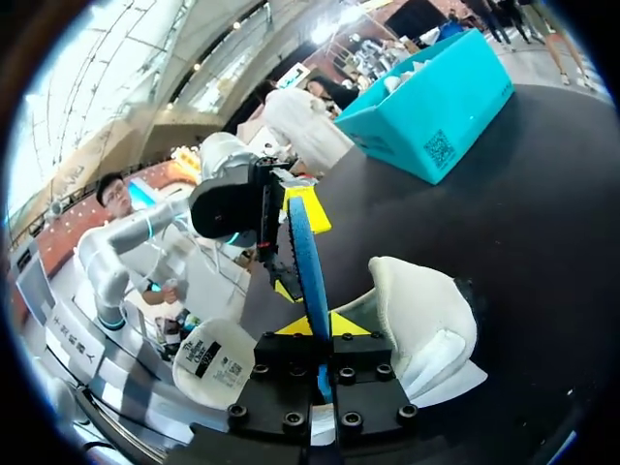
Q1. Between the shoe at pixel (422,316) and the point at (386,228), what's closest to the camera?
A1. shoe at pixel (422,316)

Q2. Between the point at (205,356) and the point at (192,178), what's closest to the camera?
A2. point at (205,356)

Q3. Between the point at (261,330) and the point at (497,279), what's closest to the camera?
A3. point at (497,279)

